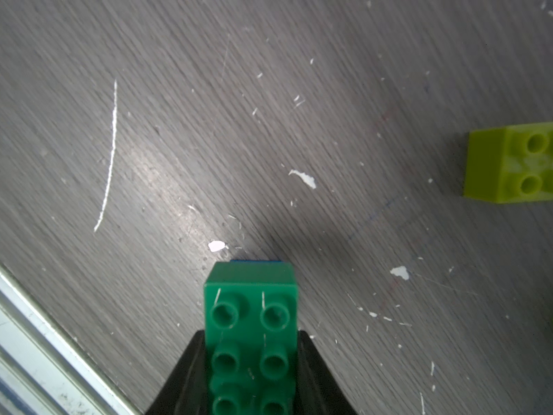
For this image, determine the depth of the point at x=211, y=264.
5.2 inches

Depth reading at the counter near x=187, y=126?
4.7 inches

What is the distance between the camera and the dark green brick near x=252, y=323?
3.0 inches

Checking: how far is the point at x=326, y=249 from my camera right now?
5.2 inches

Estimate the distance between the camera and the point at x=496, y=256.
5.4 inches

Depth ordering question: the point at x=107, y=308 in front of the point at x=361, y=54 relative to the camera? (Y/N)
N

Looking at this photo, would you say the point at x=349, y=36 is nearer to the camera than the point at x=427, y=363? (Y/N)
Y

